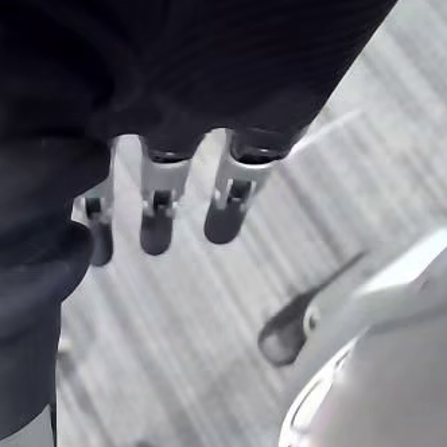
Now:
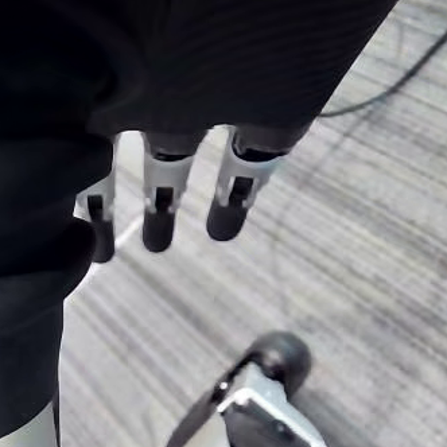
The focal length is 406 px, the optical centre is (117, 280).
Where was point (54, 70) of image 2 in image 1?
on the gripper
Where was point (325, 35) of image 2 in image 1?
on the gripper
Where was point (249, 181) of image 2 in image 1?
on the gripper
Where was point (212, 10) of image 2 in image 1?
on the gripper
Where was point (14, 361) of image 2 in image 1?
on the gripper
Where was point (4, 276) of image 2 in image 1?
on the gripper
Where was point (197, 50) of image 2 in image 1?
on the gripper
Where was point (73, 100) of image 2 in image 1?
on the gripper
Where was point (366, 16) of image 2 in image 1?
on the gripper
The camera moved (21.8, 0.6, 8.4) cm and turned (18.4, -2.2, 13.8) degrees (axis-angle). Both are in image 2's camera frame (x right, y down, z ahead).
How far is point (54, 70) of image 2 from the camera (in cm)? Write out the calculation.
Same point in image 1: it moves with the camera, so can't triangulate
Depth by eye ≈ 5.0 cm
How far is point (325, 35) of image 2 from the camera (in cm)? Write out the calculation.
Same point in image 1: it moves with the camera, so can't triangulate
Depth by eye ≈ 6.4 cm
